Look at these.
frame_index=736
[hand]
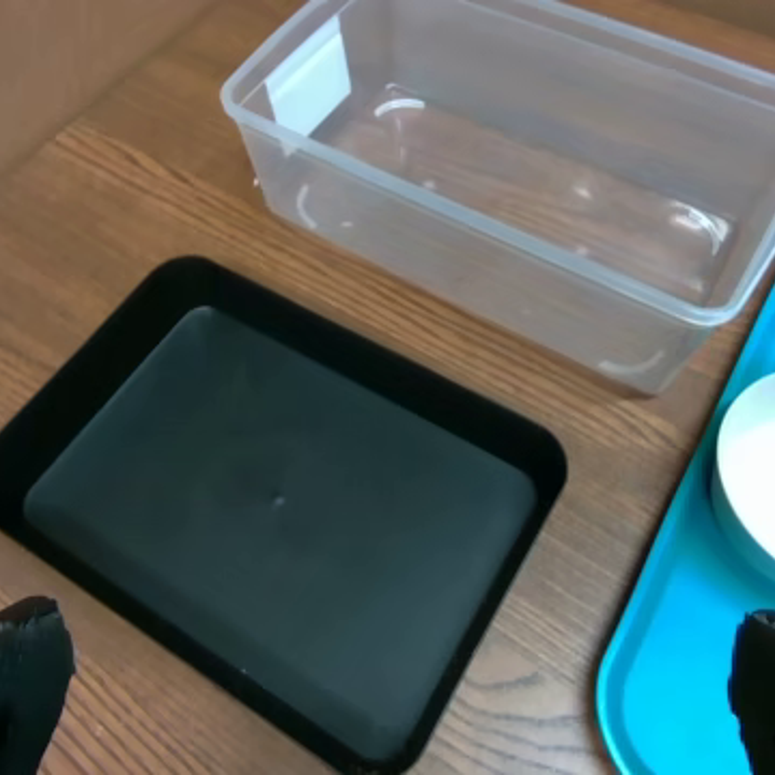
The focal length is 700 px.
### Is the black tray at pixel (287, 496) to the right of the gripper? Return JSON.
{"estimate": false}

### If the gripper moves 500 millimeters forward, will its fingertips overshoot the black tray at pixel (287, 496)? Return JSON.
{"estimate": true}

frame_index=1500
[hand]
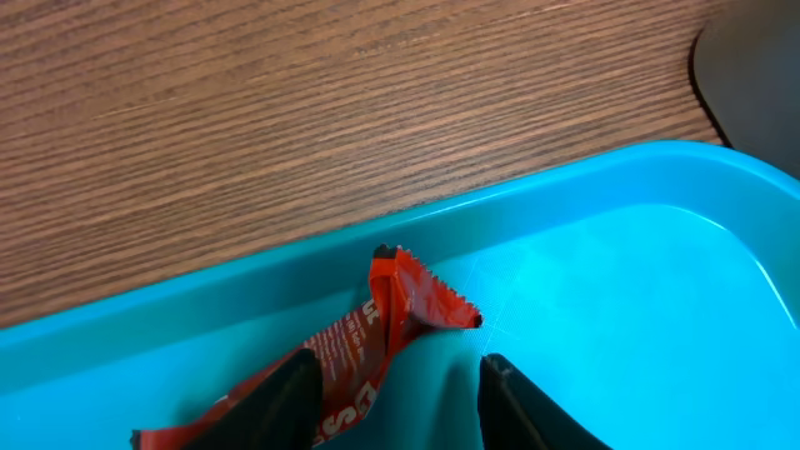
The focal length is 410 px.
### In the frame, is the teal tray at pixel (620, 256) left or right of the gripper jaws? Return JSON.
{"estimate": "right"}

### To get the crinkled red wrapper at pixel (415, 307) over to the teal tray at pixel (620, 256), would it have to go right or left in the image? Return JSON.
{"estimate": "right"}

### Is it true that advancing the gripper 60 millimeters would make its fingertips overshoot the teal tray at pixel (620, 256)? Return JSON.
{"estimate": true}

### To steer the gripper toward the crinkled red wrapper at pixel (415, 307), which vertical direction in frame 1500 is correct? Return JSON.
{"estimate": "up"}

